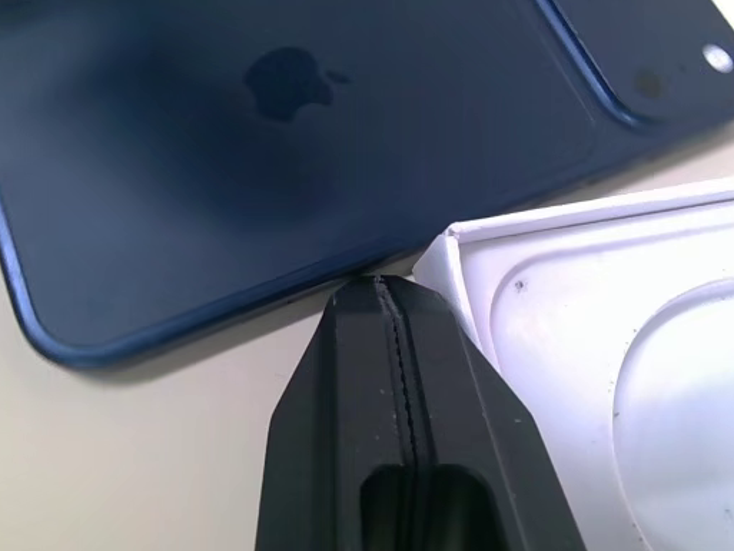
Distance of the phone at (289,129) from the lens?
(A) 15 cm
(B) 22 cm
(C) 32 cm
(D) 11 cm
(D) 11 cm
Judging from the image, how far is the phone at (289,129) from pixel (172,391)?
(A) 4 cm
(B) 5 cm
(B) 5 cm
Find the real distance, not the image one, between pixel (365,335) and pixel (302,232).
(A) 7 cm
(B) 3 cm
(B) 3 cm
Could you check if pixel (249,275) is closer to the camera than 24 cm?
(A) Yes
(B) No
(A) Yes
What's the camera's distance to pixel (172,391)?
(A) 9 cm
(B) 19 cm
(A) 9 cm
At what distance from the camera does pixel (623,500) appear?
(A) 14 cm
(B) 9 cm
(B) 9 cm
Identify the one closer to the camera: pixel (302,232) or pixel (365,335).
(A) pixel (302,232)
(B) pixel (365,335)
(B) pixel (365,335)
